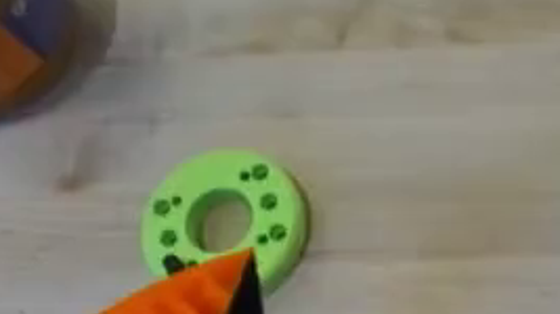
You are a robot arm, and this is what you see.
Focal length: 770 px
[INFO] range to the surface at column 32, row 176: 50.6 centimeters.
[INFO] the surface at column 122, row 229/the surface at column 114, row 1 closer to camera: The surface at column 122, row 229.
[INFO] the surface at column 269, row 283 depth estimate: 41.9 centimeters.
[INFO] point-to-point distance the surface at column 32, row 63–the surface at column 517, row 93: 29.1 centimeters.
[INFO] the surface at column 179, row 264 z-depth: 43.4 centimeters.
